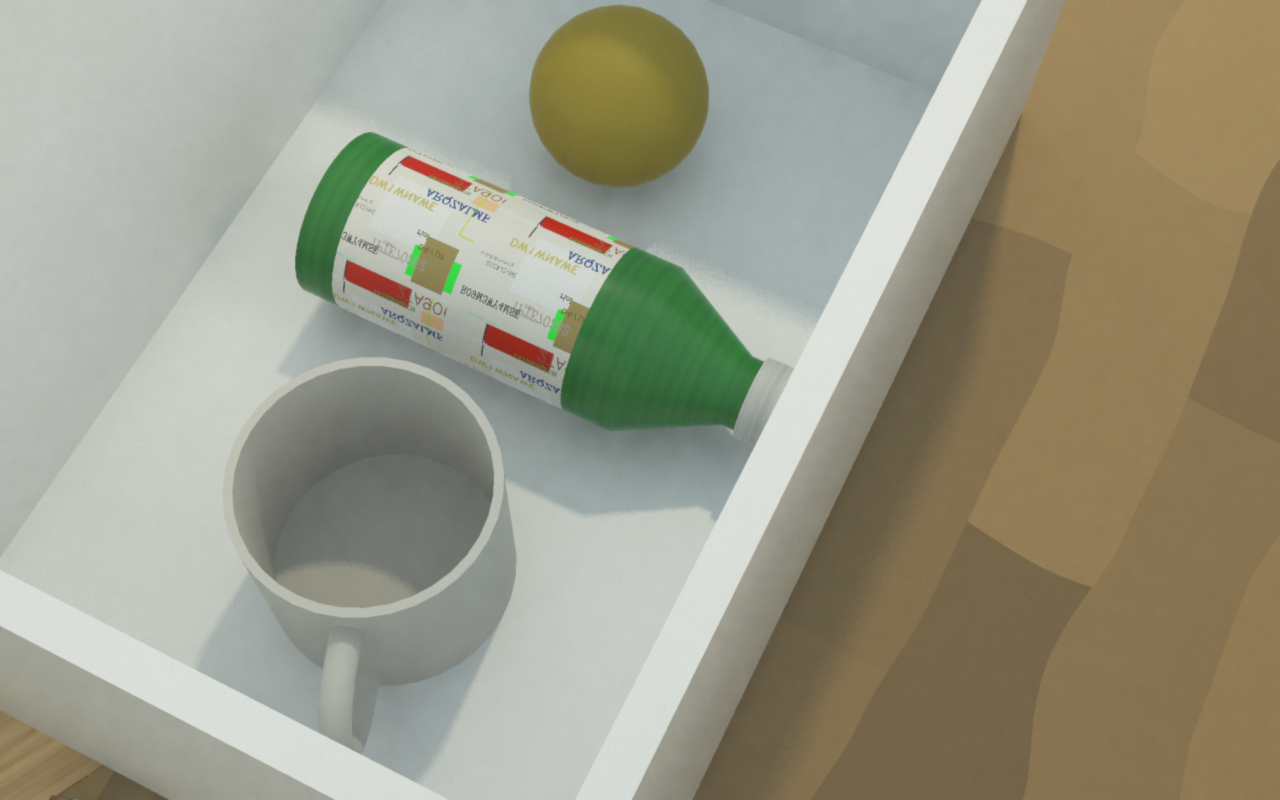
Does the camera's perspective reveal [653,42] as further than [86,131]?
Yes

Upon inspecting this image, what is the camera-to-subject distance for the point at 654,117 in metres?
0.606

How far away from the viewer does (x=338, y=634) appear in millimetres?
511

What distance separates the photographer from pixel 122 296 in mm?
592

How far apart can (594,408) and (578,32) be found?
13.9 centimetres

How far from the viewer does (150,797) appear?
561 millimetres

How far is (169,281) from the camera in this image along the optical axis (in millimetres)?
620

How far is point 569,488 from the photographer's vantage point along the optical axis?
0.604 m

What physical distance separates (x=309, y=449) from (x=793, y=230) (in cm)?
20.2

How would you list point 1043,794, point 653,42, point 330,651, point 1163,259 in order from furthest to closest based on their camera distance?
point 1163,259, point 653,42, point 1043,794, point 330,651

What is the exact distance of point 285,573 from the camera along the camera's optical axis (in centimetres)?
58.5

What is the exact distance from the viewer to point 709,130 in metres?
0.668

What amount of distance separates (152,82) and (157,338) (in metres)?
0.112

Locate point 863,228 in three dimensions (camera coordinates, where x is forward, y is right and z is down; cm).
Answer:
(65.0, 8.5, -6.5)

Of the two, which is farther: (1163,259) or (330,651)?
(1163,259)

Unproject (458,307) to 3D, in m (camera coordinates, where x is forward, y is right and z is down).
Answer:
(0.575, -0.061, -0.031)

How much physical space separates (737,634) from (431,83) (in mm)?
327
